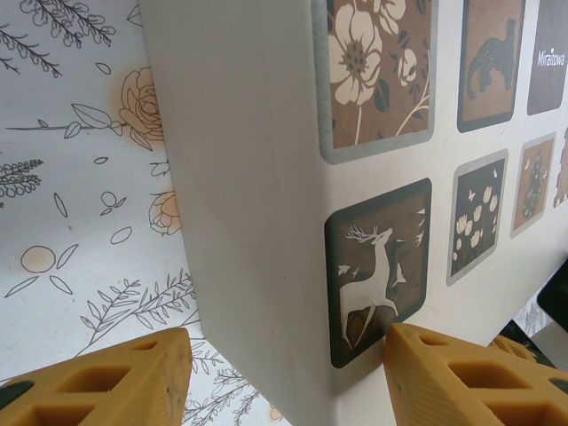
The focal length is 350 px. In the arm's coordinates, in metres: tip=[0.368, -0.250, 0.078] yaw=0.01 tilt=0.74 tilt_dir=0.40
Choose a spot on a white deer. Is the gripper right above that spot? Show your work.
White deer: pixel (358, 295)
Going straight down, the gripper lands at: (287, 343)
Gap right in the image ≈ 0.007 m
Gap up in the image ≈ 0.018 m
Image right, in the arm's axes = (cos(yaw), sin(yaw)) = (cos(0.01), sin(0.01)) = (1.000, 0.010)
Image up, in the arm's axes = (-sin(yaw), cos(yaw)) = (-0.010, 1.000)
Move = gap right * image right + gap up * image up = 0.007 * (1.000, 0.010) + 0.018 * (-0.010, 1.000) = (0.007, 0.018) m
Target = tip + move = (0.368, -0.250) + (0.007, 0.018) = (0.375, -0.232) m
Length of the move = sqrt(0.007^2 + 0.018^2) = 0.019 m
Lined up (within 0.02 m)? 0.019 < 0.02, so yes
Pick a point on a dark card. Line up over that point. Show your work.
Dark card: pixel (377, 237)
Going straight down, the gripper lands at: (287, 343)
Gap right in the image ≈ 0.012 m
Gap up in the image ≈ 0.031 m
Image right, in the arm's axes = (cos(yaw), sin(yaw)) = (cos(0.01), sin(0.01)) = (1.000, 0.010)
Image up, in the arm's axes = (-sin(yaw), cos(yaw)) = (-0.010, 1.000)
Move = gap right * image right + gap up * image up = 0.012 * (1.000, 0.010) + 0.031 * (-0.010, 1.000) = (0.012, 0.031) m
Target = tip + move = (0.368, -0.250) + (0.012, 0.031) = (0.380, -0.219) m
Length of the move = sqrt(0.012^2 + 0.031^2) = 0.033 m
Lined up to begin with (within 0.02 m)? 0.033 >= 0.02, so no
